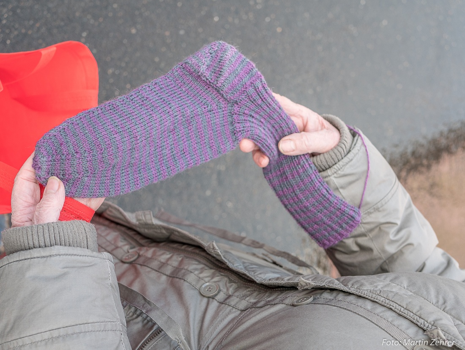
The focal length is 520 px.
Operator: Camera distance of the knitted sock located at [191, 139], in m?
Robot: About 0.560 meters
Operator: how far is the knitted sock located at [191, 139] from the knitted sweater cuff located at [337, 150] in real life
(Unit: m)
Robot: About 0.163 meters
Operator: Please compute the straight-line distance between the point at [304, 194] and the point at [102, 191]. (Unit: m)
Robot: About 0.229 meters
Operator: Tell me how far into the scene the knitted sweater cuff located at [337, 150] sits, measured from the camera. (Unit: m)
Robot: About 0.577 meters
Operator: How far into the scene is the point at [80, 181], counting from the camera, in m?
Robot: About 0.504 meters
Operator: What depth does the camera see the point at [102, 191] at, in m?
Robot: About 0.520 meters
Operator: camera to the point at [282, 130] distance pls
(Unit: m)
Robot: About 0.592 meters
Operator: the camera and the point at [304, 194] more than 0.8 meters apart?
Robot: No
